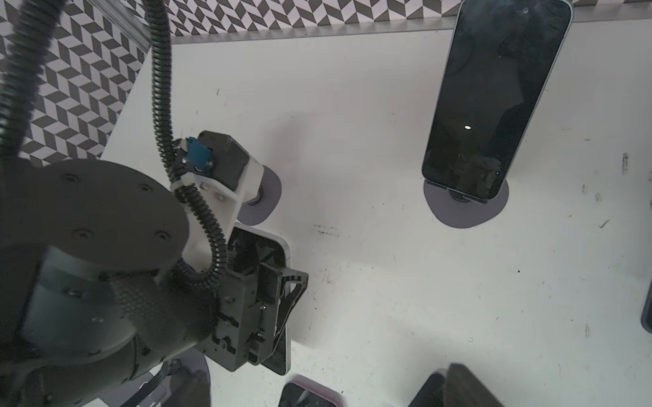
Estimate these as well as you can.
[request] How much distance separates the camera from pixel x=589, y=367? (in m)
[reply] 0.275
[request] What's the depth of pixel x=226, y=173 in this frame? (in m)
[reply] 0.220
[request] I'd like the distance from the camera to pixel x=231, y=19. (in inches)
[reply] 23.2
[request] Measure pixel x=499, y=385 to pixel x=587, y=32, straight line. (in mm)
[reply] 377
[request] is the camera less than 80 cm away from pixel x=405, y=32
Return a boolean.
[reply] true
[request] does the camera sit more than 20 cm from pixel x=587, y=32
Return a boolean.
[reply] true
